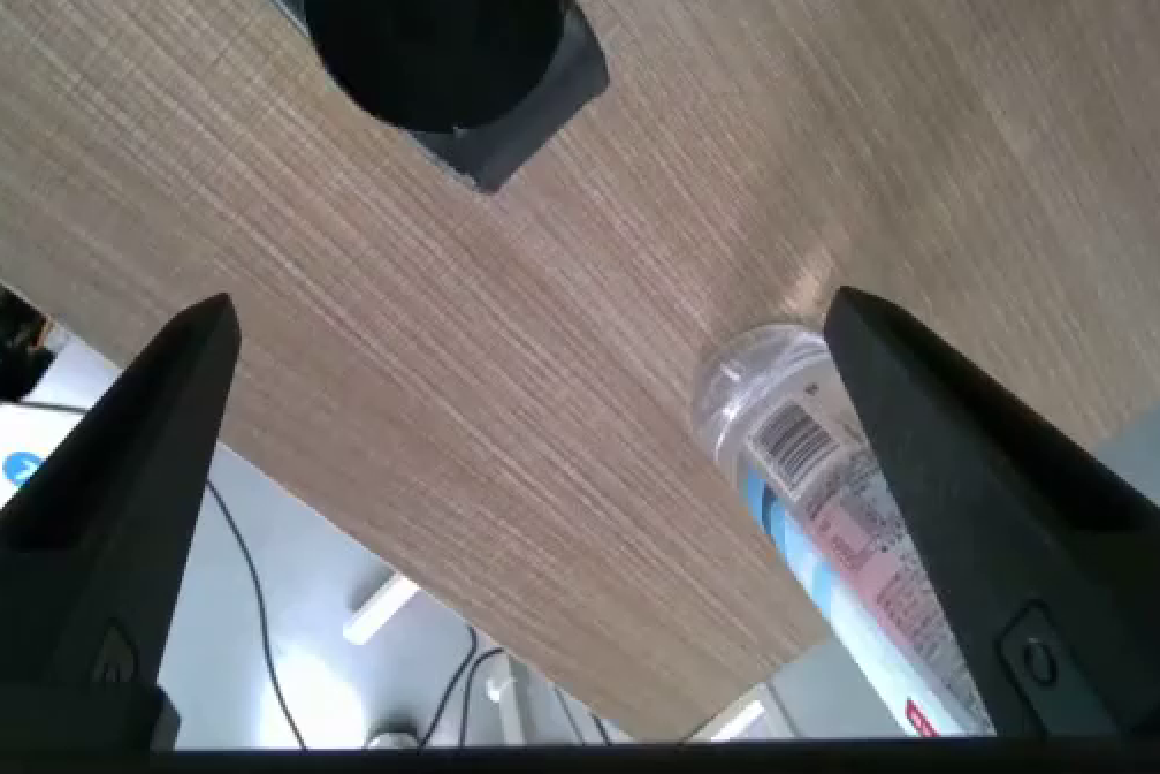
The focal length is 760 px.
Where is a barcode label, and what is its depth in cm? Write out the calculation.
Location: (797, 443)
Edges: (769, 470), (816, 422)
Size in pixels = √((816 - 769)² + (470 - 422)²) = 67 px
Physical size ≈ 1.8 cm
Distance from the camera = focal length × physical size / size in pixels = 760 × 1.8 / 67 = 20.4 cm
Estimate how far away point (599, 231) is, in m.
0.238
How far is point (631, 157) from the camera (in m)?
0.229
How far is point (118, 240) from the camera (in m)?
0.225
